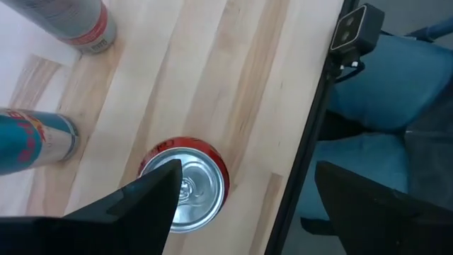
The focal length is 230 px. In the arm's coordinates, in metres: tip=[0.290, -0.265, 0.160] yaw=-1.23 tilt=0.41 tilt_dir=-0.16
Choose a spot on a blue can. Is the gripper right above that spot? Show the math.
Blue can: at (38, 134)
Going straight down, the gripper lands at: (209, 147)
Error right in the image: about -0.141 m
Error up in the image: about 0.017 m
Image right, in the arm's axes = (cos(yaw), sin(yaw)) = (cos(-1.23), sin(-1.23)) = (0.334, -0.942)
Image up, in the arm's axes = (-sin(yaw), cos(yaw)) = (0.942, 0.334)
Move = error right * image right + error up * image up = -0.141 * (0.334, -0.942) + 0.017 * (0.942, 0.334) = (-0.031, 0.138) m
Goal = tip + move = (0.290, -0.265) + (-0.031, 0.138) = (0.259, -0.127) m
Distance to move = sqrt((-0.031)^2 + 0.138^2) = 0.141 m
Lined up (within 0.02 m)? 0.141 >= 0.02, so no
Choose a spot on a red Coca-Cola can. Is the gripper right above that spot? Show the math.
Red Coca-Cola can: at (205, 186)
Going straight down, the gripper lands at: (209, 147)
Error right in the image: about -0.017 m
Error up in the image: about -0.017 m
Image right, in the arm's axes = (cos(yaw), sin(yaw)) = (cos(-1.23), sin(-1.23)) = (0.334, -0.942)
Image up, in the arm's axes = (-sin(yaw), cos(yaw)) = (0.942, 0.334)
Move = error right * image right + error up * image up = -0.017 * (0.334, -0.942) + (-0.017) * (0.942, 0.334) = (-0.022, 0.010) m
Goal = tip + move = (0.290, -0.265) + (-0.022, 0.010) = (0.268, -0.255) m
Distance to move = sqrt((-0.022)^2 + 0.010^2) = 0.024 m
Lined up (within 0.02 m)? 0.024 >= 0.02, so no
